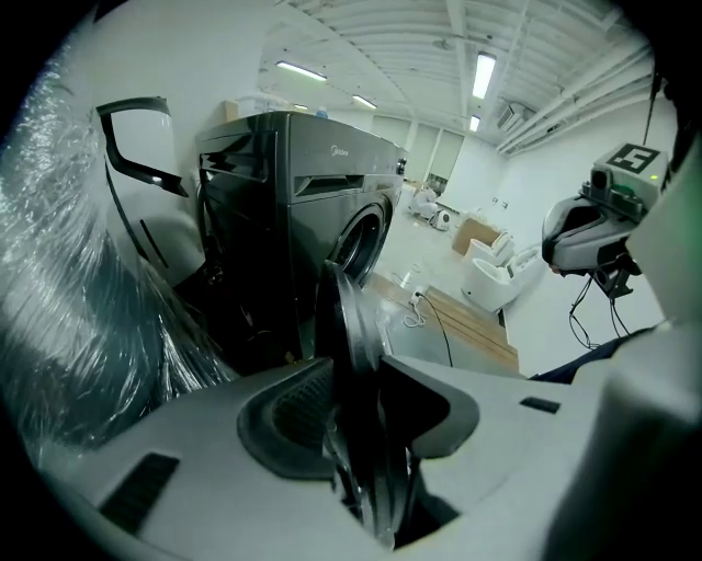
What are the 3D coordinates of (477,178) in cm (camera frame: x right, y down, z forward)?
(396.0, -317.3, 405.7)

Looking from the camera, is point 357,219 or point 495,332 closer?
point 357,219

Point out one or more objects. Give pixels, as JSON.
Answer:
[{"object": "door", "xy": [354, 318]}]

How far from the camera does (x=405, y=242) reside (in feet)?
8.113

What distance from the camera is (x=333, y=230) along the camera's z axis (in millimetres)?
361

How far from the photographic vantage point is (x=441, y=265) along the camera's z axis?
7.155ft

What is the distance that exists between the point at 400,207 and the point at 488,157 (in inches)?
148.22

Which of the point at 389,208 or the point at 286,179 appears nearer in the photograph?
the point at 286,179

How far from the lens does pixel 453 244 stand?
8.997 ft

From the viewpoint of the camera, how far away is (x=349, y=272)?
30.31 inches

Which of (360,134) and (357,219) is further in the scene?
(357,219)

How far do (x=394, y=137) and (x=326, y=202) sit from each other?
6.610 metres

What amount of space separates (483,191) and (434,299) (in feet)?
17.136

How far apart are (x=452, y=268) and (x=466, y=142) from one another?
493.4cm

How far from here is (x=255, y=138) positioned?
182 millimetres

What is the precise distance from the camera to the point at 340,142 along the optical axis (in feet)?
0.781

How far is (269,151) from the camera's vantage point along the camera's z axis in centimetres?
18.6

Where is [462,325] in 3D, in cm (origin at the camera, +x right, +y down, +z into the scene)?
(91.1, 41.0, 120.9)
